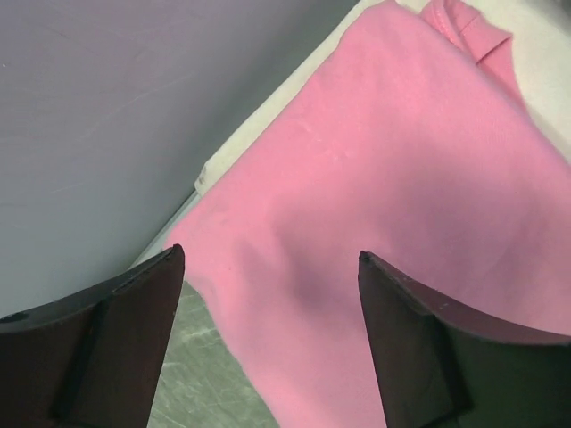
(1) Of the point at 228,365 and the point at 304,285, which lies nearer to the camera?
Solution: the point at 304,285
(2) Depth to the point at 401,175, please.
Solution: 6.8 inches
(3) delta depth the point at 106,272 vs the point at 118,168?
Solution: 4.1 inches
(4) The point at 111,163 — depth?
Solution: 9.1 inches
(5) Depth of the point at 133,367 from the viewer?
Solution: 4.0 inches
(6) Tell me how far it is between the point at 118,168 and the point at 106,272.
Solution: 5.9 inches
